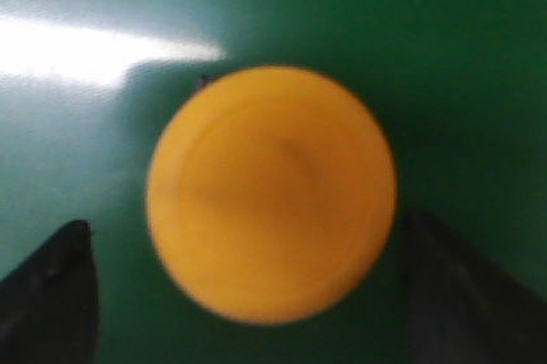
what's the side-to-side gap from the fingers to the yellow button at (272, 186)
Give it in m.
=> right by 0.002 m
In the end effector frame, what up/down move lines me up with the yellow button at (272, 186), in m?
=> up by 0.014 m
